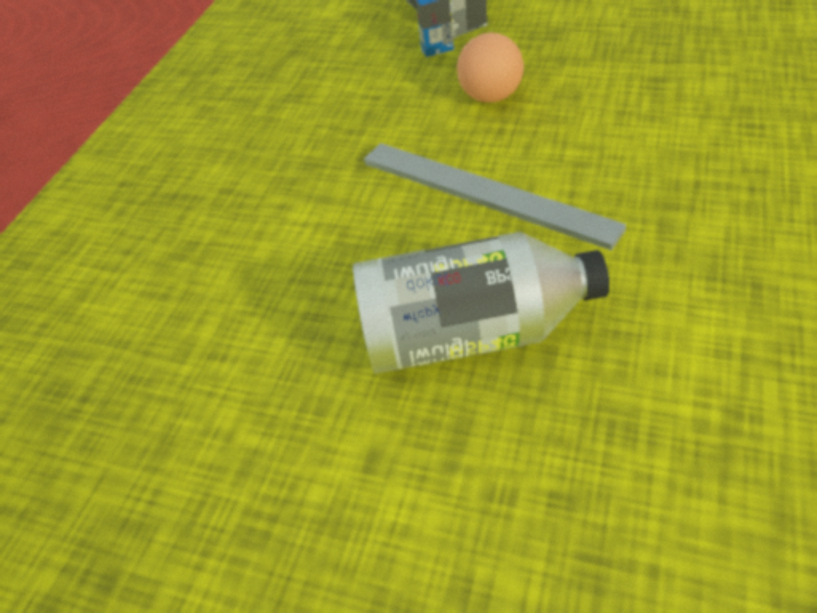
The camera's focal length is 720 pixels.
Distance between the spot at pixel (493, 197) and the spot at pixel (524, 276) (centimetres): 15 cm
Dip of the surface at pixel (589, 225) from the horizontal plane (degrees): 1°
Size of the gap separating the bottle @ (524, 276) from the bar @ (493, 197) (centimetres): 5 cm
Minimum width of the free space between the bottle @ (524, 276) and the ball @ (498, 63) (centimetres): 20 cm
